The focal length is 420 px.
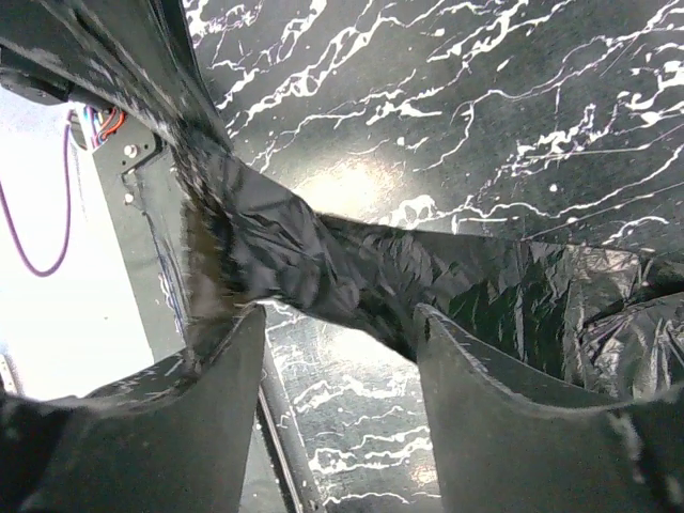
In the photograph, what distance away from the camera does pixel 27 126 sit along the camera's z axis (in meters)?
0.569

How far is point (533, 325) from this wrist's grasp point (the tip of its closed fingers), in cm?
21.3

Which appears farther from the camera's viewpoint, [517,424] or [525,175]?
[525,175]

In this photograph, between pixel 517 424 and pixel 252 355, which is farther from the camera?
pixel 252 355

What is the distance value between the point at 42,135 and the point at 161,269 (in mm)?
281

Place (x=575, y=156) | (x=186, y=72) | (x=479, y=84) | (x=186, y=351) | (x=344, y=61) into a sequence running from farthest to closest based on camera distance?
1. (x=344, y=61)
2. (x=479, y=84)
3. (x=575, y=156)
4. (x=186, y=72)
5. (x=186, y=351)

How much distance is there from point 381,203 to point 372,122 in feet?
0.235

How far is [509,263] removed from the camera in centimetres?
31.6

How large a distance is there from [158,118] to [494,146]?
268mm

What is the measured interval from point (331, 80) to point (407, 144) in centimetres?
9.6

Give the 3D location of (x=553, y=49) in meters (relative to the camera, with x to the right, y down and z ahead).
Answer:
(0.152, -0.156, 0.305)

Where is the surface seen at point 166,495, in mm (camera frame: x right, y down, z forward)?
(-30, 39, 70)

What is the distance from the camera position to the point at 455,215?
1.114 ft

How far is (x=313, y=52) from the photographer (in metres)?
0.386

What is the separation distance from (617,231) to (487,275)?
0.093 m

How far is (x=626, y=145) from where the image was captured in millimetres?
288

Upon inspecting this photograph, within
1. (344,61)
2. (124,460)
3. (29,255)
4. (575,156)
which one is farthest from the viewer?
(29,255)

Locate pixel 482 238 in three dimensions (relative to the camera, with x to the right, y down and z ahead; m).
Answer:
(0.107, -0.017, 0.329)

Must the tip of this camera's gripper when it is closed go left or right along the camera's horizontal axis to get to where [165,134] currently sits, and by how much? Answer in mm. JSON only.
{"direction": "left", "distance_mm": 54}

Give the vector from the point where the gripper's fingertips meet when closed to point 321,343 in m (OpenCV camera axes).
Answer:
(-0.022, 0.059, 0.248)

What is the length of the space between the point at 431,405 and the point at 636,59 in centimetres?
29.9

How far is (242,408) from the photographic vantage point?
11.4cm

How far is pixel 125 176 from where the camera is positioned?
490 mm

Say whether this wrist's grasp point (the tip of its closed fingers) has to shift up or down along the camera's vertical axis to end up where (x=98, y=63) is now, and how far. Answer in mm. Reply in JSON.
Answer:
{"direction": "up", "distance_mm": 70}

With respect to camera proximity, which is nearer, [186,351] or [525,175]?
[186,351]

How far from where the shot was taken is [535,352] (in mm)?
306

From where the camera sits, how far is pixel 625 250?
0.958 ft
